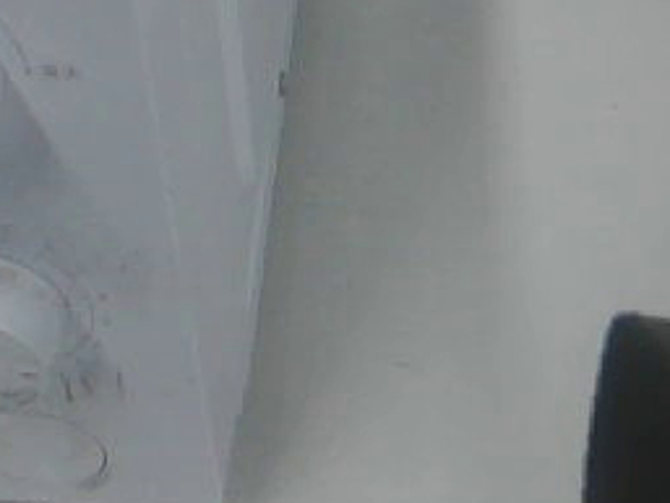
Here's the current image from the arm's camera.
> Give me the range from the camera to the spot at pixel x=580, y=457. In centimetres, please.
39.9 centimetres
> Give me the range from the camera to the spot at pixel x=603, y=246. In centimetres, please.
44.8 centimetres
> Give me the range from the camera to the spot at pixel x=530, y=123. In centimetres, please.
48.2 centimetres
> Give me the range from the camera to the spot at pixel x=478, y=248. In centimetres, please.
44.7 centimetres
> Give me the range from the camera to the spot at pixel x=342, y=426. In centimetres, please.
40.6 centimetres
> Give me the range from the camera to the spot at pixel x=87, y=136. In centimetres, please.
25.2 centimetres
